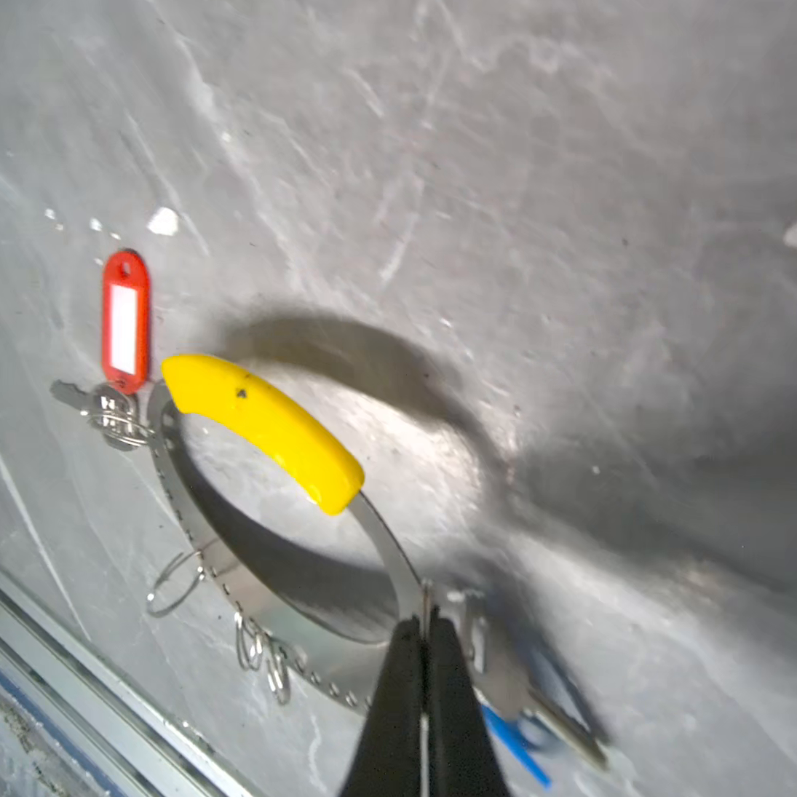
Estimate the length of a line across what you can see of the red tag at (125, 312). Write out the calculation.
Physical size ≈ 5.0 cm
Edges: (125, 393), (126, 250)
Size in the image = √((126 - 125)² + (393 - 250)²) = 143 px
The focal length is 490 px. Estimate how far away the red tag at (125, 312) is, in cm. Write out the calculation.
Depth = focal length · physical size / size in the image = 490 · 5.0 / 143 = 17.1 cm
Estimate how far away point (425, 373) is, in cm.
13.3
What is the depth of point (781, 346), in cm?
9.9
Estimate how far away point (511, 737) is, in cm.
13.9
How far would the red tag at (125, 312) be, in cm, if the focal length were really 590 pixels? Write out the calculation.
Depth = focal length · physical size / size in the image = 590 · 5.0 / 143 = 20.6 cm
